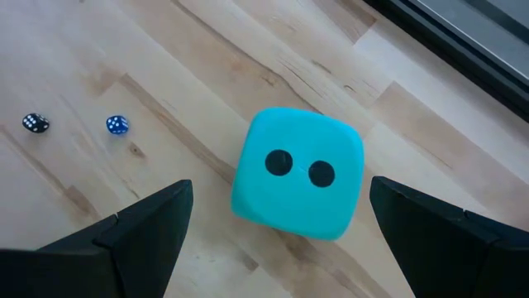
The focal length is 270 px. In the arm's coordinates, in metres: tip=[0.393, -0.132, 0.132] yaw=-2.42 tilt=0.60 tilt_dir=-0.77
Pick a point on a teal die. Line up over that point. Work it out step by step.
Teal die: pixel (297, 175)
Spot straight below the gripper: (285, 200)
Gap right in the image ≈ 0.007 m
Gap up in the image ≈ 0.016 m
Image right, in the arm's axes = (cos(yaw), sin(yaw)) = (cos(-2.42), sin(-2.42)) = (-0.751, -0.661)
Image up, in the arm's axes = (-sin(yaw), cos(yaw)) = (0.661, -0.751)
Move = gap right × image right + gap up × image up = 0.007 × (-0.751, -0.661) + 0.016 × (0.661, -0.751) = (0.005, -0.017) m
Goal = tip + move = (0.393, -0.132) + (0.005, -0.017) = (0.398, -0.149) m
Distance to move = √(0.005² + (-0.017)²) = 0.018 m
Lined up before the move (within 0.02 m)? 0.018 < 0.02, so yes
